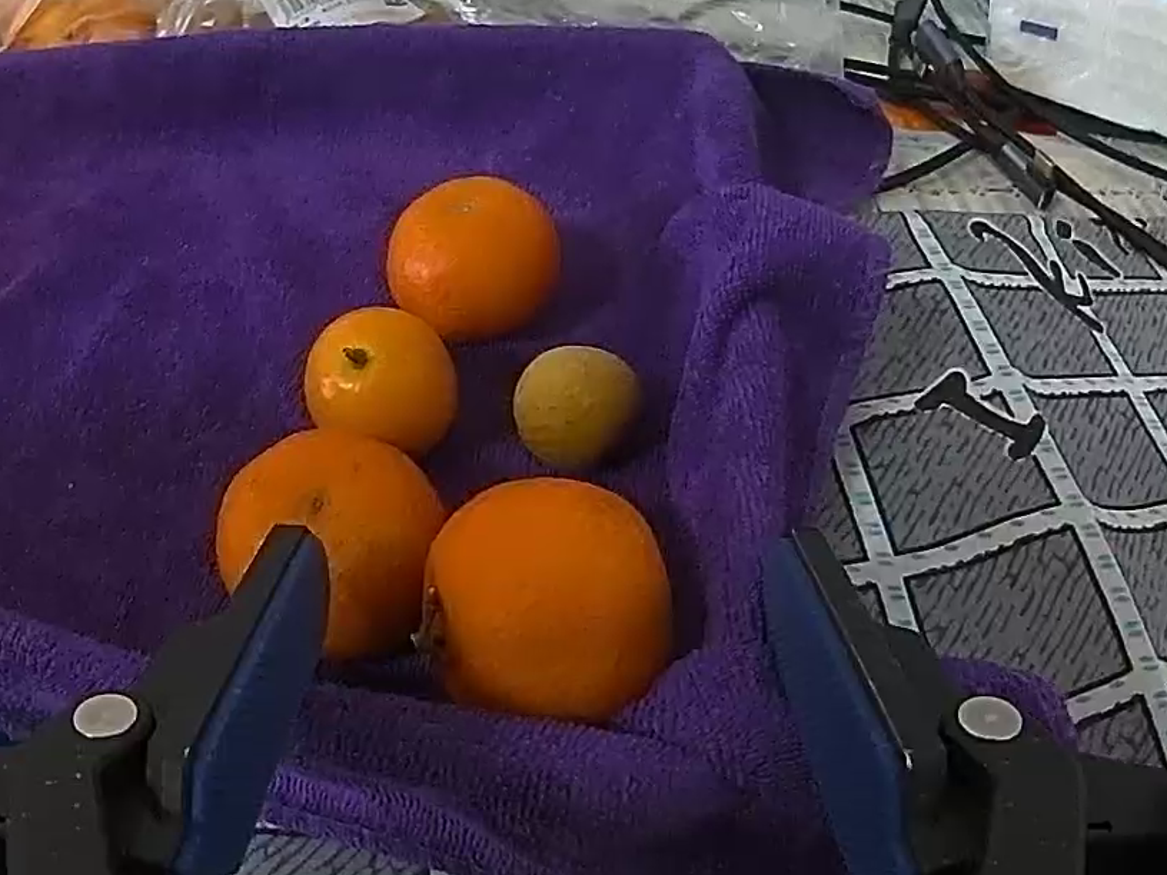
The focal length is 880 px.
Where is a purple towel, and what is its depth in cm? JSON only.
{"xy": [188, 205], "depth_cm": 25.0}
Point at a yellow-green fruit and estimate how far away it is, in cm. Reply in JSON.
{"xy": [577, 405], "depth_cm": 16.7}
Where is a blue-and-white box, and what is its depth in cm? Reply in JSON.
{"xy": [1103, 19], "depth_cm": 26.1}
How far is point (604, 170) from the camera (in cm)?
24.4
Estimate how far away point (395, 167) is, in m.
0.25
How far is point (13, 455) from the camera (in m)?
0.18
